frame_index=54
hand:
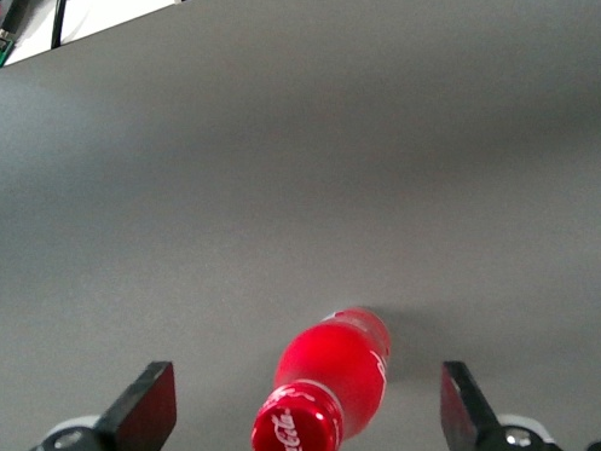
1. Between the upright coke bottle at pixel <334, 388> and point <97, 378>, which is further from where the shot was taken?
Point <97, 378>.
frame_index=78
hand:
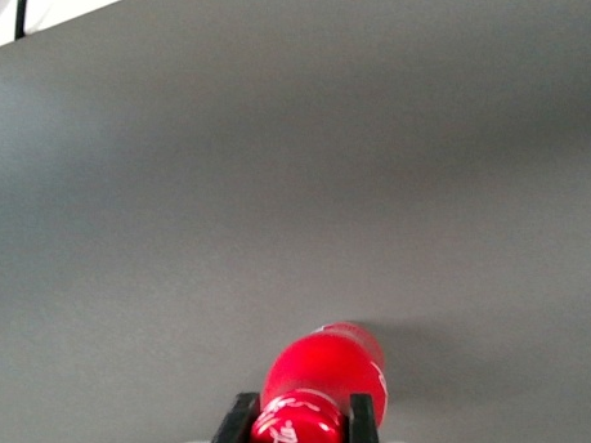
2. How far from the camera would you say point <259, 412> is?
Roughly 14.6 centimetres.
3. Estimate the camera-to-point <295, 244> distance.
Roughly 32.0 centimetres.
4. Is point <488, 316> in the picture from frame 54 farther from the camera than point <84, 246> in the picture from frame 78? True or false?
False.
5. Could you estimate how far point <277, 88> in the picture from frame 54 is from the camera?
Roughly 34.9 centimetres.
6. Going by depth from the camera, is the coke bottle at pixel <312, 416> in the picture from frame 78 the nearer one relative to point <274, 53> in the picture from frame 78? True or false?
True.
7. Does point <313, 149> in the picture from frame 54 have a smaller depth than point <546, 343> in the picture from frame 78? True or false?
False.
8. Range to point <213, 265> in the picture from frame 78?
Roughly 32.9 centimetres.
